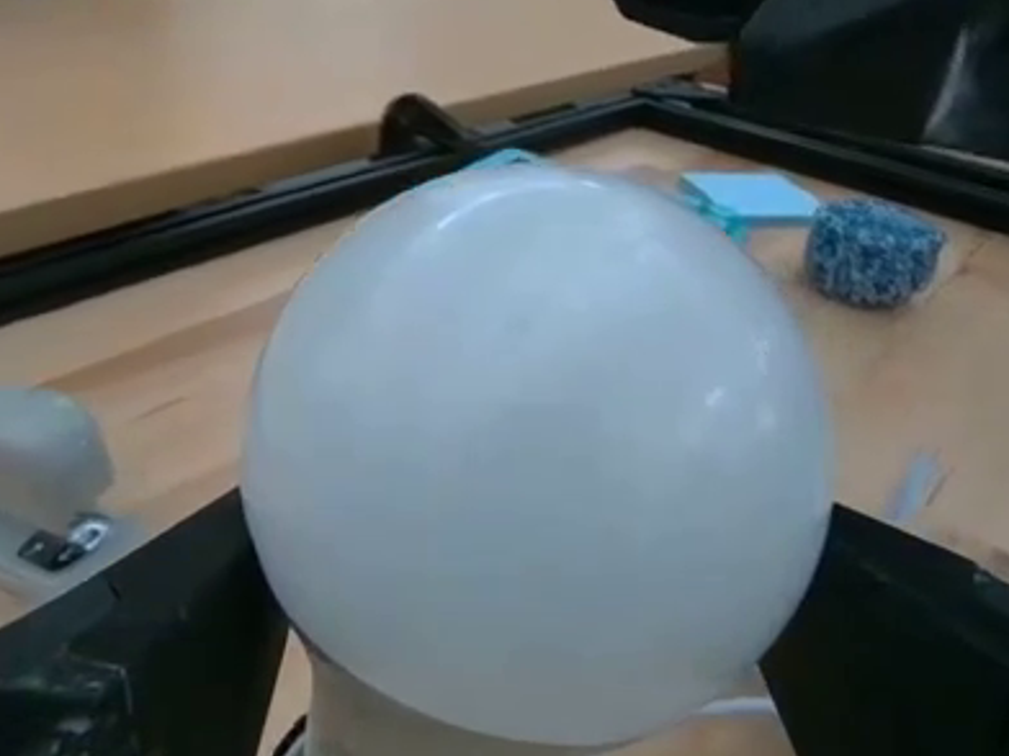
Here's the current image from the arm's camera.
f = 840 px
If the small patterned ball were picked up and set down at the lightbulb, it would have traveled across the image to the left.
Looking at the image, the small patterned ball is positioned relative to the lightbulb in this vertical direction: up.
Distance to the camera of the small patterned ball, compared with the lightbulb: farther.
